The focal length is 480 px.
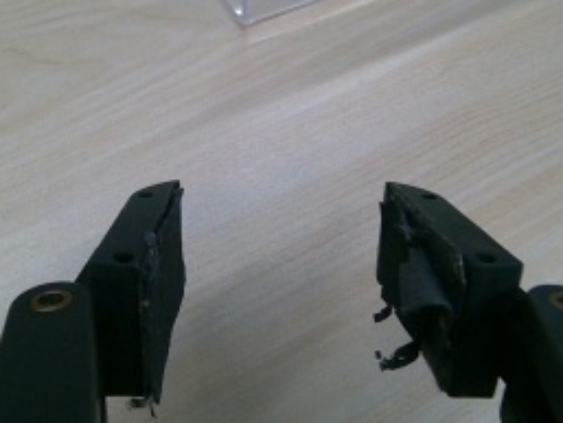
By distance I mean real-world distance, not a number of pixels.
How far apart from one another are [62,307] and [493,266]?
60 millimetres

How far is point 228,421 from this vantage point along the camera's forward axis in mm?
116

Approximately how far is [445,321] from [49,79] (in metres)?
0.14

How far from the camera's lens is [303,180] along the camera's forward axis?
14.8cm

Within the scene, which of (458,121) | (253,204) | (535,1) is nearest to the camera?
(253,204)

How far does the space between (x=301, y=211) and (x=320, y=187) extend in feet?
0.04

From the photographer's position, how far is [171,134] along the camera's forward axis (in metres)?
0.15

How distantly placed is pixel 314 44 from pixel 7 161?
4.37 inches

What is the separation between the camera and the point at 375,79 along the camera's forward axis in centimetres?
16.8

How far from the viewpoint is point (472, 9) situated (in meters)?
0.19

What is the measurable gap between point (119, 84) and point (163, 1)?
0.138 ft

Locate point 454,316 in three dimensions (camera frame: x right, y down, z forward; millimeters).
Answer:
(25, 15, 72)

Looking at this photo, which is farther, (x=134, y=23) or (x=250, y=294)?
(x=134, y=23)

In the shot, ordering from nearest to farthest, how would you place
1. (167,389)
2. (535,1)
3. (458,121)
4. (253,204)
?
1. (167,389)
2. (253,204)
3. (458,121)
4. (535,1)

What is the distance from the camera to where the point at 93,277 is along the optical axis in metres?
0.07

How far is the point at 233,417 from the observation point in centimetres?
11.7

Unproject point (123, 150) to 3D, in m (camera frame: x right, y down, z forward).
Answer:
(-0.049, -0.019, 0.145)

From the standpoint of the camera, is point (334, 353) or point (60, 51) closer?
point (334, 353)

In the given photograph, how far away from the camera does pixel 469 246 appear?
7.3cm

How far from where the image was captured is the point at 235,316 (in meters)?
0.13

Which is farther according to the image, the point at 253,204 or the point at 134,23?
the point at 134,23

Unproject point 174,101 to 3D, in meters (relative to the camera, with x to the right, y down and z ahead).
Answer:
(-0.036, -0.036, 0.155)

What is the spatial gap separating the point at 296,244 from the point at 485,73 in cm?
9.7
